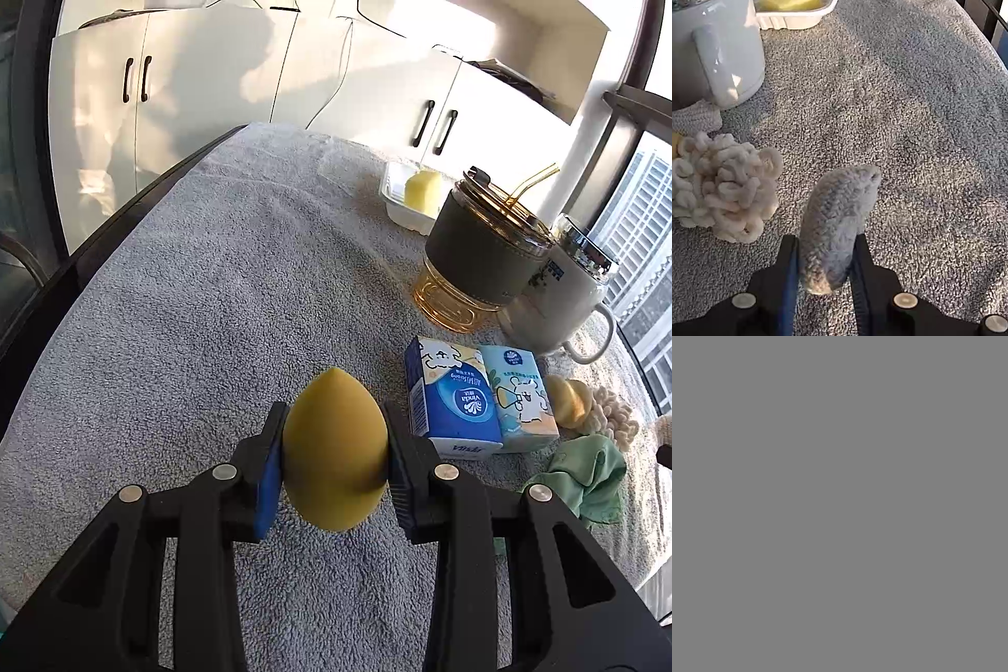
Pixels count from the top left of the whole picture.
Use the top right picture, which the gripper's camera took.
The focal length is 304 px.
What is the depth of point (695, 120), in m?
0.21
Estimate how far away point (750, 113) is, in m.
0.24
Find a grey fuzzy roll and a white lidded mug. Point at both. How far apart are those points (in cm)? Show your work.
Grey fuzzy roll: at (839, 225), depth: about 10.8 cm
White lidded mug: at (708, 41), depth: about 17.1 cm
Difference across the image: about 12.7 cm
Depth difference = 17.1 - 10.8 = 6.3 cm
Straight-line distance = sqrt(difference across the image^2 + depth difference^2) = sqrt(12.7^2 + 6.3^2) = 14.2 cm
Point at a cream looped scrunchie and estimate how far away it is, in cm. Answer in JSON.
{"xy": [723, 190], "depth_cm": 15.5}
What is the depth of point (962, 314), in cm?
14.2
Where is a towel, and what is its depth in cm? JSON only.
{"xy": [921, 131], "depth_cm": 22.2}
